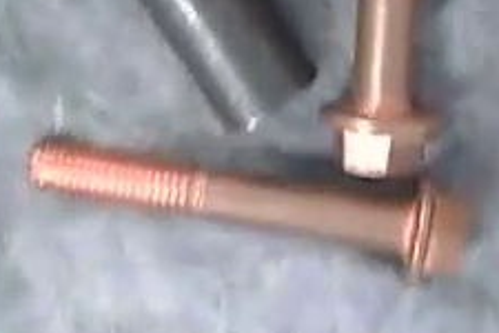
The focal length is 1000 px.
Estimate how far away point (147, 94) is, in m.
0.178
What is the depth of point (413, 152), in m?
0.168
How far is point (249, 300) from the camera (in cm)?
19.1
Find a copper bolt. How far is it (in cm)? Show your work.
Pixel: (420, 227)
Edge pixels: (45, 140), (465, 242)
Size in pixels = √((465 − 45)² + (242 − 140)²) = 432 px
Actual size ≈ 7.6 cm
Distance = focal length × actual size / size in pixels = 1000 × 7.6 / 432 = 17.6 cm
